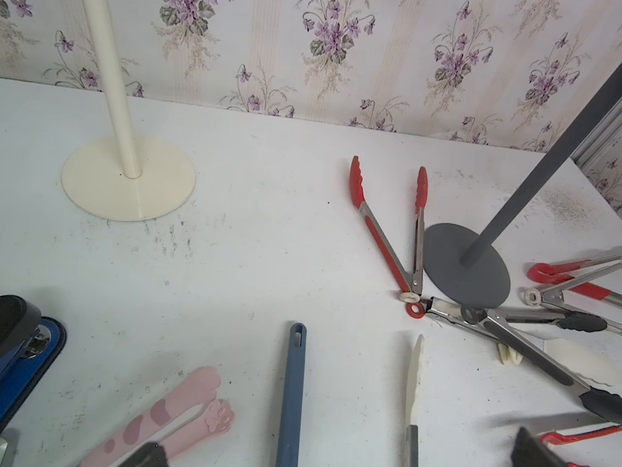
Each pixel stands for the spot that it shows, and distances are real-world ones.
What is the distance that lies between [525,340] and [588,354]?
0.285ft

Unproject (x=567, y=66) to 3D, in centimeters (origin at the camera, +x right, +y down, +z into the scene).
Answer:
(50.2, -30.3, 66.6)

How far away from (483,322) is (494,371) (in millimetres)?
67

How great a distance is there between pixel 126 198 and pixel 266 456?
0.994ft

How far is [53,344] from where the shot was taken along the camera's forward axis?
12.08 inches

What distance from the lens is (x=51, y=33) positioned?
1.633 ft

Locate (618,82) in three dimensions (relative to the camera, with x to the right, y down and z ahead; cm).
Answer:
(26.8, -12.3, 29.2)

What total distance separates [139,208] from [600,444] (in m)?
0.576

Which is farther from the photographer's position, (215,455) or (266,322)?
(266,322)

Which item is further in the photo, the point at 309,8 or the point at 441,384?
the point at 309,8

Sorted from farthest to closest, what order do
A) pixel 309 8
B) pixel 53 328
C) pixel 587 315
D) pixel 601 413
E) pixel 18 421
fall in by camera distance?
pixel 309 8, pixel 587 315, pixel 601 413, pixel 53 328, pixel 18 421

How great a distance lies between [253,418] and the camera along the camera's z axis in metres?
0.307

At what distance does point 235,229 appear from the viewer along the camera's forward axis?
43.5 centimetres

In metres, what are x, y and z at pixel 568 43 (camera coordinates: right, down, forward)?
(0.477, -0.327, 0.632)

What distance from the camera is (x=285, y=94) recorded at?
614 mm

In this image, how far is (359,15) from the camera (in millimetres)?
551

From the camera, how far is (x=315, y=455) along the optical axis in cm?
29.7

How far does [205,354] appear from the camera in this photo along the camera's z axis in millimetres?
334

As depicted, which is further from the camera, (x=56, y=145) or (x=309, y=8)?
(x=309, y=8)

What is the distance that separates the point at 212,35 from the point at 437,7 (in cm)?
34.5

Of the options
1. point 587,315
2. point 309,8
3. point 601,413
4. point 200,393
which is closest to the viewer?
point 200,393

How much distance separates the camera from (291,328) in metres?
0.353

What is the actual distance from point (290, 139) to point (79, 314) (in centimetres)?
35.9
